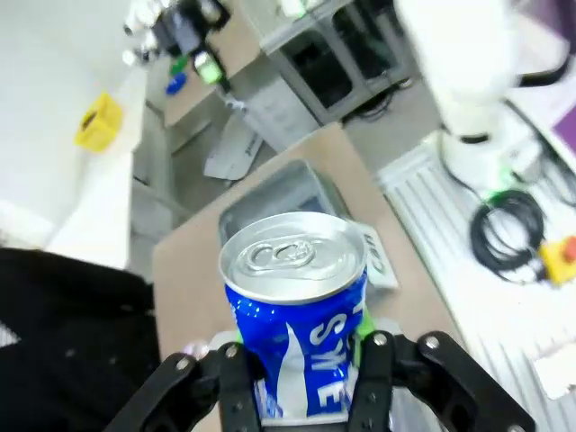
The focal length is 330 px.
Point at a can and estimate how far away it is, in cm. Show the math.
Pixel: (292, 269)
Endpoints: (234, 315), (362, 315)
Span in pixels = 362 - 234 = 128 px
Actual span ~ 4.5 cm
Depth = focal length * actual span / span in pixels = 330 * 4.5 / 128 = 11.6 cm
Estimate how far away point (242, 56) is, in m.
1.402
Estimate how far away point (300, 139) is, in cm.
196.6
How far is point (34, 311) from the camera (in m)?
0.494
